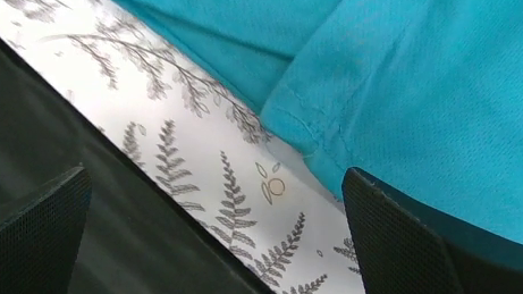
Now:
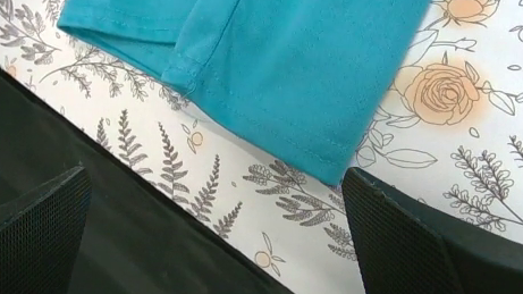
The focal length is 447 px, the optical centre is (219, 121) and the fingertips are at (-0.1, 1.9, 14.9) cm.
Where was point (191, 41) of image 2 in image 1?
[315, 77]
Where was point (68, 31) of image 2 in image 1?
out of view
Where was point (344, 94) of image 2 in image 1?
[517, 203]
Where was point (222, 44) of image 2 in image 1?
[363, 97]
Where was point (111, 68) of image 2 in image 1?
[153, 58]
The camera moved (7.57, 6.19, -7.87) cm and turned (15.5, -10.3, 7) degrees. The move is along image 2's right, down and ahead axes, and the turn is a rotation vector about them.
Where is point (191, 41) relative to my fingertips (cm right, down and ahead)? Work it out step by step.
Same point in image 1: (315, 77)
Lens distortion: small
Corrected for the turn = (315, 77) rotated by (-15.5, 10.3, -7) degrees = (406, 182)
Disparity in x = 406 - 191 = 215 px
Pixels from centre = 406 - 219 = 187 px
Depth = (focal length · move right - pixels from centre · move ahead) / disparity = (447 · 7.57 - 187 · (-7.87)) / 215 = (3383.79 - (-1471.69)) / 215 = 4855.48 / 215 = 22.6 cm
Right of the camera = (x - centre x) · depth / focal length = (191 - 219) · 22.6 / 447 = -1.4 cm
Down from the camera = (y - centre y) · depth / focal length = (41 - 121) · 22.6 / 447 = -4.0 cm
Offset = (right, down, depth) - fingertips = (-1.4, -4.0, 22.6) - (-0.1, 1.9, 14.9) = (-1.3, -5.9, 7.7) cm
Would the fingertips close on that exact spot? no
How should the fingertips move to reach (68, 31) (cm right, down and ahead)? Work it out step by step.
Same point in image 1: out of view, so can't triangulate
Depth ≈ 28.4 cm
Right of the camera = (x - centre x) · depth / focal length = (68 - 219) · 28.4 / 447 = -9.6 cm
Down from the camera = (y - centre y) · depth / focal length = (31 - 121) · 28.4 / 447 = -5.7 cm
Offset = (right, down, depth) - fingertips = (-9.6, -5.7, 28.4) - (-0.1, 1.9, 14.9) = (-9.5, -7.6, 13.5) cm
Would the fingertips close on that exact spot? no
